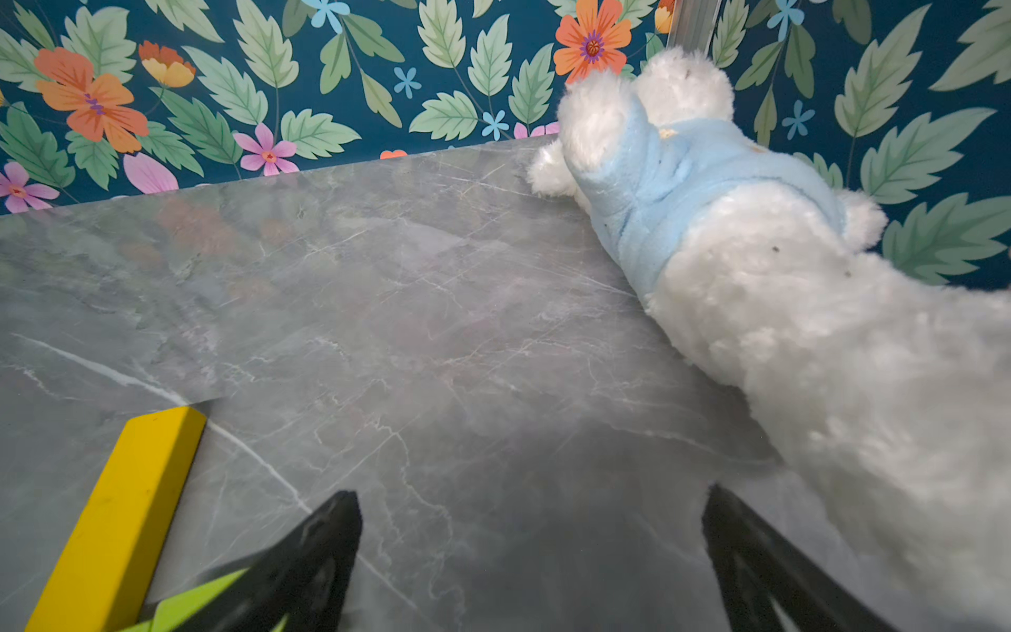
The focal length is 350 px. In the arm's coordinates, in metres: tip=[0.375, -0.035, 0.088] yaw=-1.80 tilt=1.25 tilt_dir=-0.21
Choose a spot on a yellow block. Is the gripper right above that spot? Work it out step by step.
Yellow block: at (96, 589)
Going straight down, the gripper lands at: (528, 575)
Gap right in the picture ≈ -0.168 m
Gap up in the picture ≈ -0.007 m
Picture right, in the arm's axes = (cos(yaw), sin(yaw)) = (cos(-1.80), sin(-1.80)) = (-0.227, -0.974)
Picture up, in the arm's axes = (-sin(yaw), cos(yaw)) = (0.974, -0.227)
Move = gap right × picture right + gap up × picture up = -0.168 × (-0.227, -0.974) + (-0.007) × (0.974, -0.227) = (0.031, 0.165) m
Target = tip + move = (0.375, -0.035) + (0.031, 0.165) = (0.406, 0.130) m
Distance to move = √(0.031² + 0.165²) = 0.168 m
Lined up (within 0.02 m)? 0.168 ≥ 0.02, so no
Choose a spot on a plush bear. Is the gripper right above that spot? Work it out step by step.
Plush bear: at (865, 358)
Going straight down, the gripper lands at: (528, 575)
Gap right in the picture ≈ 0.098 m
Gap up in the picture ≈ 0.030 m
Picture right, in the arm's axes = (cos(yaw), sin(yaw)) = (cos(-1.80), sin(-1.80)) = (-0.227, -0.974)
Picture up, in the arm's axes = (-sin(yaw), cos(yaw)) = (0.974, -0.227)
Move = gap right × picture right + gap up × picture up = 0.098 × (-0.227, -0.974) + 0.030 × (0.974, -0.227) = (0.007, -0.102) m
Target = tip + move = (0.375, -0.035) + (0.007, -0.102) = (0.382, -0.137) m
Distance to move = √(0.007² + (-0.102)²) = 0.102 m
Lined up (within 0.02 m)? 0.102 ≥ 0.02, so no
